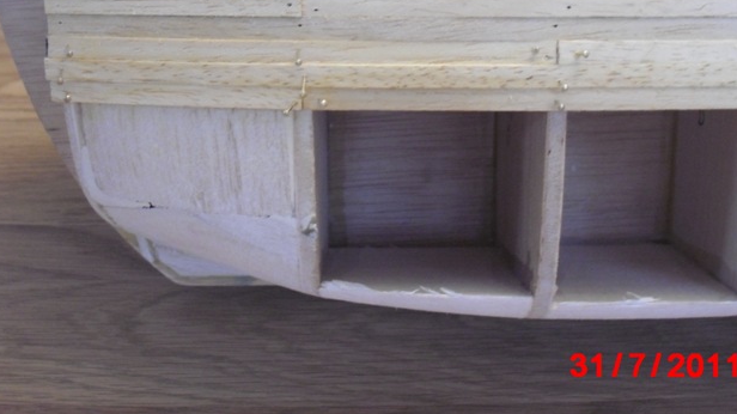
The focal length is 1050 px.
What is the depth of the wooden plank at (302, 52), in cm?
26.6
